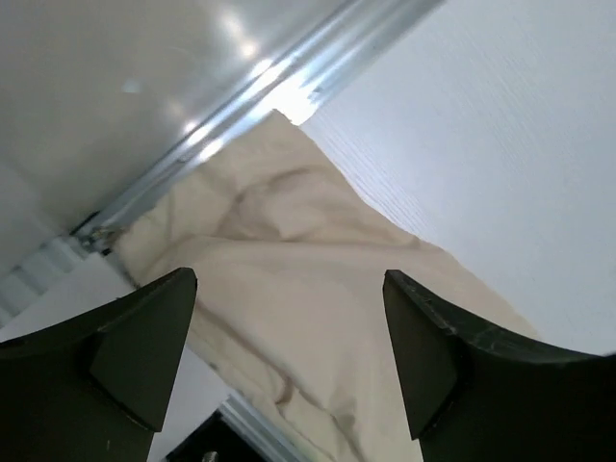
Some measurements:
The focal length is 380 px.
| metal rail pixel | (250, 91) |
